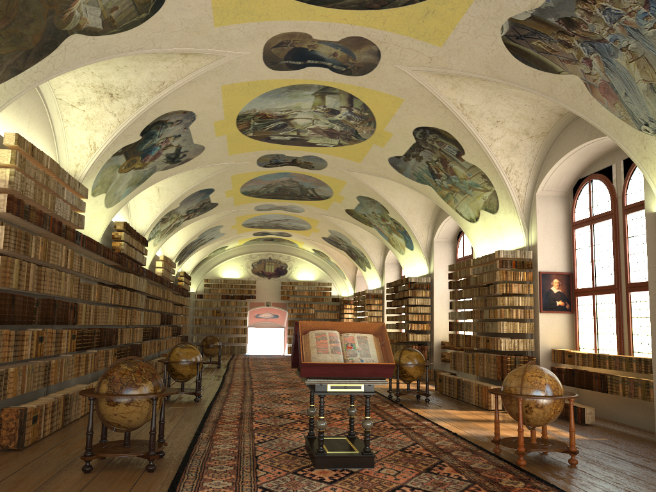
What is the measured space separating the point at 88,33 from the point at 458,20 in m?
6.07

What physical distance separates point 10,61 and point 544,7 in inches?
312

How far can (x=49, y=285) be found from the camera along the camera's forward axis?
1043 cm

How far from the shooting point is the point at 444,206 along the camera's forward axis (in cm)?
1783

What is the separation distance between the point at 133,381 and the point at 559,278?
34.4ft

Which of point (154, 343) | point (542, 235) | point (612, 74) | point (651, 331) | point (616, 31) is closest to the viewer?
point (616, 31)

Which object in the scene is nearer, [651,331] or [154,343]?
[651,331]

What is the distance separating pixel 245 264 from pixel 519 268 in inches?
1051

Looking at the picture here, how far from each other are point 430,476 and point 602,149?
8730 mm

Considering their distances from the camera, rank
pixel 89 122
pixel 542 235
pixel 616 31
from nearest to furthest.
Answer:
pixel 616 31 → pixel 89 122 → pixel 542 235

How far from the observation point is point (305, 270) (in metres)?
39.0

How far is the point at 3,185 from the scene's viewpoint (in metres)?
8.66

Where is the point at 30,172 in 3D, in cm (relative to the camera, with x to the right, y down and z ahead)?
(-491, -140, 938)

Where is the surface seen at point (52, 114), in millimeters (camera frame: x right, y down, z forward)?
(-5803, -3016, 11979)

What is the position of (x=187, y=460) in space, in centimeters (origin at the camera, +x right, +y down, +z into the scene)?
(-195, 281, 787)

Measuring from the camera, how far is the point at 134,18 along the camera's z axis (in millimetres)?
9059

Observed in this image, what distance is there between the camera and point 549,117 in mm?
12658

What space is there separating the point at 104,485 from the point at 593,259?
11.1 m

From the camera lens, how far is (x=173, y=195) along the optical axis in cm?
1997

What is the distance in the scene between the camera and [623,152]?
12.2 meters

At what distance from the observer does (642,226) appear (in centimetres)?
1151

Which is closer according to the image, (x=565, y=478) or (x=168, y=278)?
(x=565, y=478)

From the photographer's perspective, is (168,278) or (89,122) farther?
(168,278)
